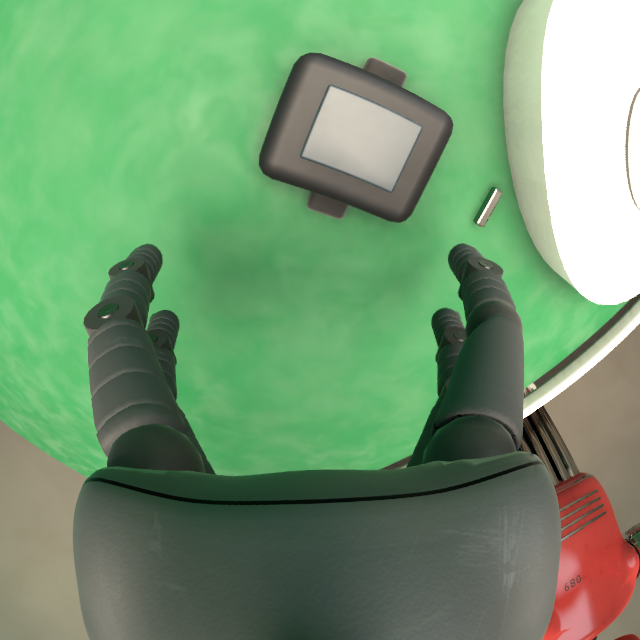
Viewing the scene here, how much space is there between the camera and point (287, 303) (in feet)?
0.642

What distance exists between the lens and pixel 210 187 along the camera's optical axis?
146mm

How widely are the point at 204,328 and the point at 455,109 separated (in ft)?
0.716

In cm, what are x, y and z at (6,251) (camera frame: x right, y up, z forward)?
(-26.9, 5.9, 14.4)

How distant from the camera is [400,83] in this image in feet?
0.362

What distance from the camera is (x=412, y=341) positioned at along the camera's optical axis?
223 mm

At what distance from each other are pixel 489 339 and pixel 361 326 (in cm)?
14.7

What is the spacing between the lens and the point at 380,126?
0.364ft

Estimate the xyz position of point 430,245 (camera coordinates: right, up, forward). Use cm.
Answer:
(7.0, 4.7, 17.5)

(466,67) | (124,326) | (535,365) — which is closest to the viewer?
(124,326)

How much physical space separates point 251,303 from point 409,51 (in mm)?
183

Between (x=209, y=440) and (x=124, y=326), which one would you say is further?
(x=209, y=440)

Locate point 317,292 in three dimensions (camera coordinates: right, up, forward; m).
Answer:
(-0.002, 0.018, 0.192)

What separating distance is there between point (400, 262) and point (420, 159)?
0.235ft

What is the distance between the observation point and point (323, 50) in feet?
0.343

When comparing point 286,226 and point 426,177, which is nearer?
point 426,177

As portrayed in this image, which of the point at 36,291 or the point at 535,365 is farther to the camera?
the point at 535,365

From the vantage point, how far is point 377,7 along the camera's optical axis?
0.088 meters

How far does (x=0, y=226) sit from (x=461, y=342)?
0.340m

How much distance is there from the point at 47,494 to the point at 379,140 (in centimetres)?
144.6

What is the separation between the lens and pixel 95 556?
0.021 metres

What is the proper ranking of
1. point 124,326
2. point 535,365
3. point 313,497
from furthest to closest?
point 535,365
point 124,326
point 313,497

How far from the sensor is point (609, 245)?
13.5 cm
